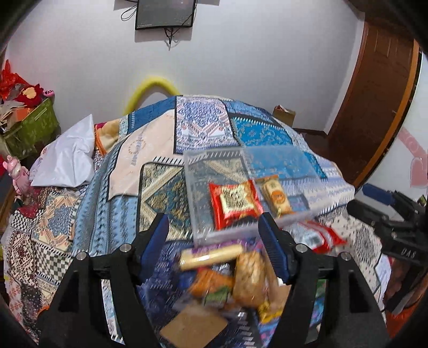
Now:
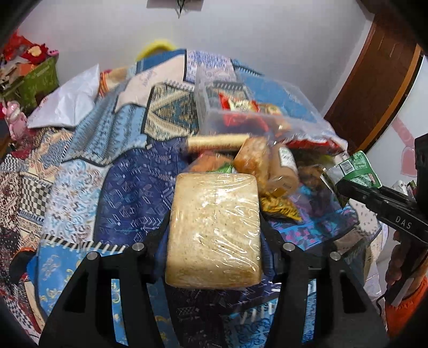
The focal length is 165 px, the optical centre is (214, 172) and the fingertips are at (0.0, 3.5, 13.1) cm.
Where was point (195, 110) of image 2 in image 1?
[189, 200]
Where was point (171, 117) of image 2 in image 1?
[164, 211]
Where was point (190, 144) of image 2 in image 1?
[183, 266]
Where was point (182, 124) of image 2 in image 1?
[176, 224]
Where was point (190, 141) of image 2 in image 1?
[182, 262]
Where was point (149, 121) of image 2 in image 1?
[143, 219]
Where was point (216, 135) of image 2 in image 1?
[209, 247]
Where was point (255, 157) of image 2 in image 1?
[250, 292]
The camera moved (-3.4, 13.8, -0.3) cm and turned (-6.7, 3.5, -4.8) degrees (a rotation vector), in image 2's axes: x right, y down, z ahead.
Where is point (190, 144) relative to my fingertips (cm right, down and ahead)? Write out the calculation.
In image 1: (183, 266)
Lens distortion: too large to triangulate
Depth by eye ~ 21.3 cm
Right of the camera = (x - centre x) * depth / focal length = (190 - 214) * 21.3 / 165 = -3.1 cm
Down from the camera = (y - centre y) * depth / focal length = (144 - 172) * 21.3 / 165 = -3.6 cm
From the fingertips = (right, down, depth) - fingertips = (-3.1, -3.6, 21.3) - (0.0, 3.5, 13.1) = (-3.1, -7.1, 8.2) cm
Would closing now pinch that exact spot? no
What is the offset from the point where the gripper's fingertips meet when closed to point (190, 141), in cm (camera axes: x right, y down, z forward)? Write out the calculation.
In image 1: (182, 262)
Lens distortion: too large to triangulate
Depth by eye ~ 21.4 cm
Right of the camera ~ -3.2 cm
Down from the camera ~ -4.2 cm
From the fingertips = (right, down, depth) - fingertips = (-3.2, -4.2, 21.4) - (0.0, 3.5, 13.1) = (-3.2, -7.7, 8.3) cm
Would closing now pinch that exact spot? no
